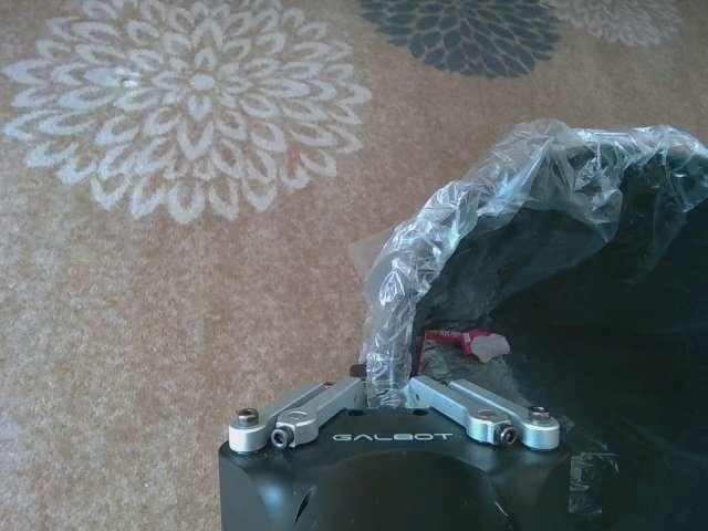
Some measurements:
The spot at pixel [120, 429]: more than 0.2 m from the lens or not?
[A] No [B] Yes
[B] Yes
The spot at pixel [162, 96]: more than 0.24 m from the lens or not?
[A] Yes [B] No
[A] Yes
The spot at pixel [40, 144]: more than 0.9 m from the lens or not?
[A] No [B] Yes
[A] No
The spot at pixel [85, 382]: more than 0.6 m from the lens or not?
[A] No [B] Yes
[A] No
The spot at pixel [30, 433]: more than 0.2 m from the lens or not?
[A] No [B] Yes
[B] Yes
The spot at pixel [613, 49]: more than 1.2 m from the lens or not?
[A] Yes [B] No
[B] No
